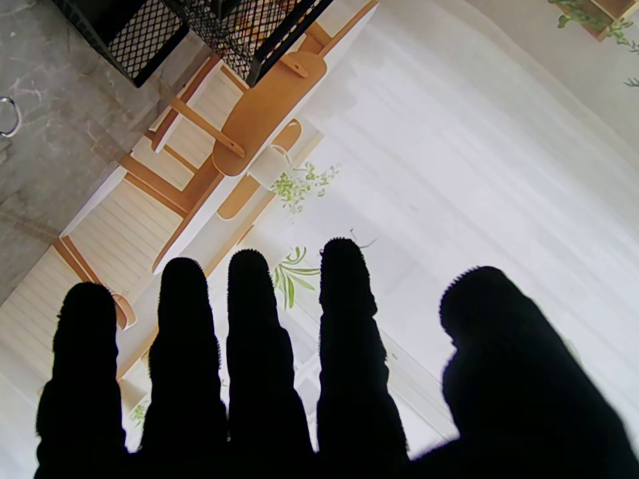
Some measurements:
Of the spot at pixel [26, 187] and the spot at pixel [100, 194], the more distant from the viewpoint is the spot at pixel [100, 194].
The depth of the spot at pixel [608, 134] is 17.6in.
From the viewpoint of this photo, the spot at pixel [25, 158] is 9.6in away.
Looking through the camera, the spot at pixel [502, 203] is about 17.4in away.
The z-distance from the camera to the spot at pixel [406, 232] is 17.1in.
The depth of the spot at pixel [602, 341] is 17.7in.
